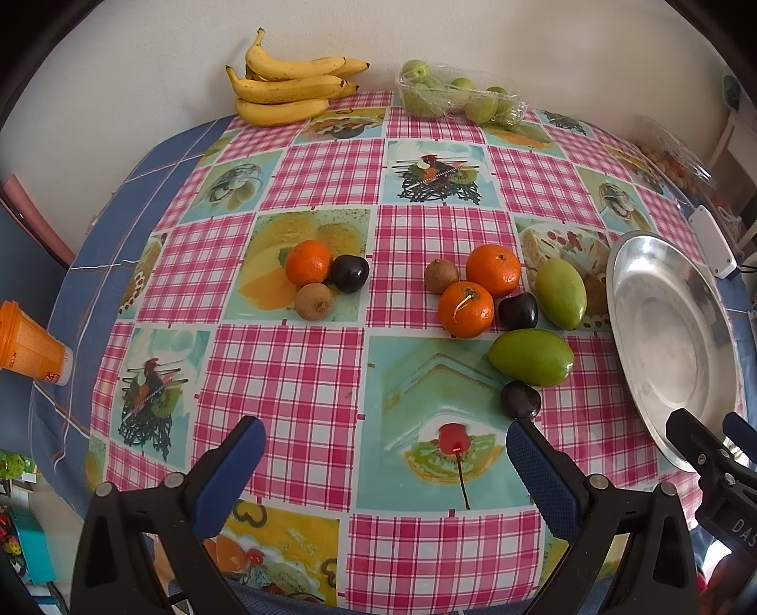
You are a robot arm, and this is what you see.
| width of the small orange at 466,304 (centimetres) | 3.6 |
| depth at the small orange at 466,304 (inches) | 6.7 |
